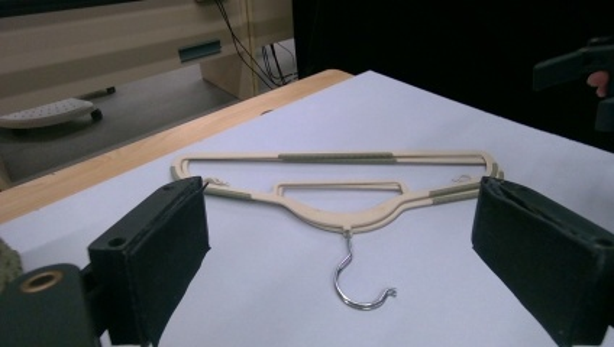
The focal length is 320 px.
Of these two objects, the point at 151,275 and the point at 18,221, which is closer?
the point at 151,275

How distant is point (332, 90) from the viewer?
23.00 inches

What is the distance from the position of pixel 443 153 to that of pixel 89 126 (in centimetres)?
181.5

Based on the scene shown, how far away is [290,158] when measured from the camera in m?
0.411

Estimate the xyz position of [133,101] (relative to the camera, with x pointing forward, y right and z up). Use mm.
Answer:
(1853, -1028, 427)

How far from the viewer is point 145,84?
204.5cm

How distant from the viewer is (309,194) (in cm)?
36.8

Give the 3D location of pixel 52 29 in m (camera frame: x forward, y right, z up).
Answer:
(1.086, -0.886, 0.503)

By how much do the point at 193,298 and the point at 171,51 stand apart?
1.396 meters

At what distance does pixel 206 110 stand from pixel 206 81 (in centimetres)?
40.5

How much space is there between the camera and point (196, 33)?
1.432 meters

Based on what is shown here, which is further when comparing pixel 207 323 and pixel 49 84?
pixel 49 84

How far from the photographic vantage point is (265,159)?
414mm

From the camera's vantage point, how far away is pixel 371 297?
0.269 metres

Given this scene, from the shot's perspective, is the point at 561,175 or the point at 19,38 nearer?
the point at 561,175

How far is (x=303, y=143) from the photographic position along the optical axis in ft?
1.472

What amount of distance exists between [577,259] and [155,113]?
1.950 m

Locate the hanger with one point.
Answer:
(341,188)
